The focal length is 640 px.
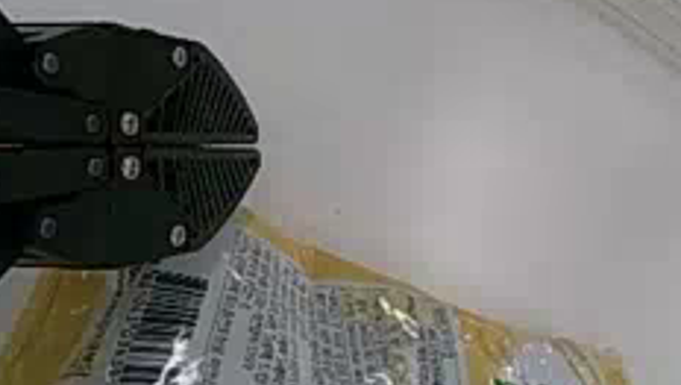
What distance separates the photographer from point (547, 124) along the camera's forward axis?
370 mm

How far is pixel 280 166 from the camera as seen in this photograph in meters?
0.264

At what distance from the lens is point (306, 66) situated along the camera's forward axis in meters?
0.292

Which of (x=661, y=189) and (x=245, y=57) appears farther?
(x=661, y=189)

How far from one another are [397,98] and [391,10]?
56 millimetres

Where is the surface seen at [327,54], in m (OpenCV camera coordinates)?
(-0.005, -0.065, 0.301)

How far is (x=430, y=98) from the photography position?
32.5cm

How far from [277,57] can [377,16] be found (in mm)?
72

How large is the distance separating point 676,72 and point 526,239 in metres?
0.282

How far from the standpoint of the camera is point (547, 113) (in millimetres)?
375

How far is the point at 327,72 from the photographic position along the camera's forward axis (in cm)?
29.7

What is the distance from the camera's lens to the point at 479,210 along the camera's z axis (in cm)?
31.2

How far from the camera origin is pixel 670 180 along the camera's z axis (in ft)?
1.375

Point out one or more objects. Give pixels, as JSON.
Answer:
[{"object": "yellow bag", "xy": [336, 377]}]

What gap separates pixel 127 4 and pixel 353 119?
102 mm

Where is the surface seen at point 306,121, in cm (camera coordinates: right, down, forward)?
(-1.3, -3.1, 28.0)

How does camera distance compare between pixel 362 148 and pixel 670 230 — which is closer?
pixel 362 148

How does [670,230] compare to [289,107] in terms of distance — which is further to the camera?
[670,230]
